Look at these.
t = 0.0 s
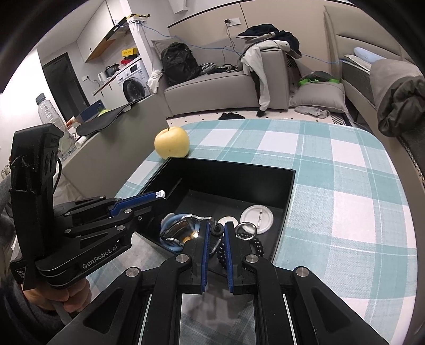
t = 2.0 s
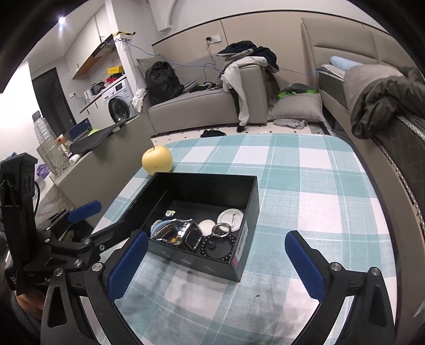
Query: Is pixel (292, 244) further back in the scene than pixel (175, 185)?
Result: no
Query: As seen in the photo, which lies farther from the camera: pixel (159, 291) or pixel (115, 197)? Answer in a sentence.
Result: Out of pixel (159, 291) and pixel (115, 197), the one further from the camera is pixel (115, 197).
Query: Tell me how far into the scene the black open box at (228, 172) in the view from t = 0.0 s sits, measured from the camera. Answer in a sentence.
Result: In camera coordinates, the black open box at (228, 172) in the view from t = 0.0 s has a depth of 19.5 cm.
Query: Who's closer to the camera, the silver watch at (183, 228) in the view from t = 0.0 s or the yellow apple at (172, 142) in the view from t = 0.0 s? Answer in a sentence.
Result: Comparing the silver watch at (183, 228) in the view from t = 0.0 s with the yellow apple at (172, 142) in the view from t = 0.0 s, the nearer to the camera is the silver watch.
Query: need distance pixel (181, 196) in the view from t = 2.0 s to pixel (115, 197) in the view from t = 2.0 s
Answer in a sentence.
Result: The vector from pixel (181, 196) in the view from t = 2.0 s to pixel (115, 197) in the view from t = 2.0 s has a length of 27.9 cm.
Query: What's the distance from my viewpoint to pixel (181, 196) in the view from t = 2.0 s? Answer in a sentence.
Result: The estimated depth of pixel (181, 196) in the view from t = 2.0 s from the camera is 28.6 cm.
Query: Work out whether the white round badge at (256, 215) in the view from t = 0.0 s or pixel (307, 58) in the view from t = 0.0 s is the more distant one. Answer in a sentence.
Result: Between the white round badge at (256, 215) in the view from t = 0.0 s and pixel (307, 58) in the view from t = 0.0 s, the greater distance from the camera belongs to pixel (307, 58) in the view from t = 0.0 s.
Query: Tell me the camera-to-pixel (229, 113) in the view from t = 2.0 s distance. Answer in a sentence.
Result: Pixel (229, 113) in the view from t = 2.0 s appears at a camera distance of 124.0 cm.
